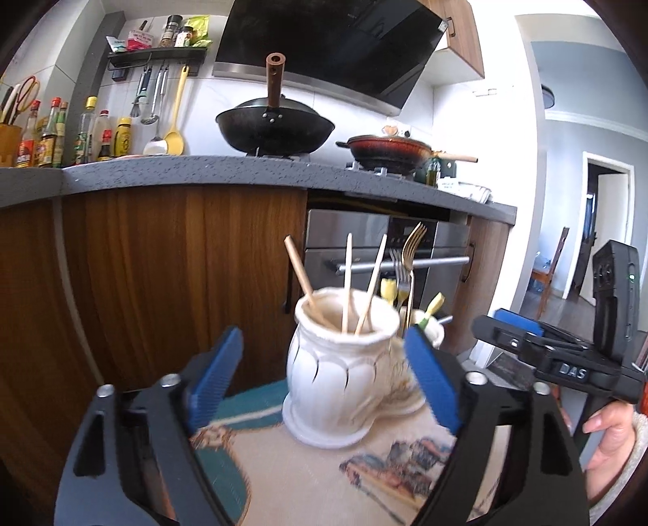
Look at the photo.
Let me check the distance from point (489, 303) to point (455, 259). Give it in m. 0.603 metres
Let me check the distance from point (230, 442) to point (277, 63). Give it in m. 0.529 metres
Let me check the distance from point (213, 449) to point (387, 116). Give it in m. 1.387 metres
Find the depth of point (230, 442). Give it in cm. 19.4 centimetres
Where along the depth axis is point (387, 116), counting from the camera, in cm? 108.5 centimetres
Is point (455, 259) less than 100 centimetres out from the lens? yes
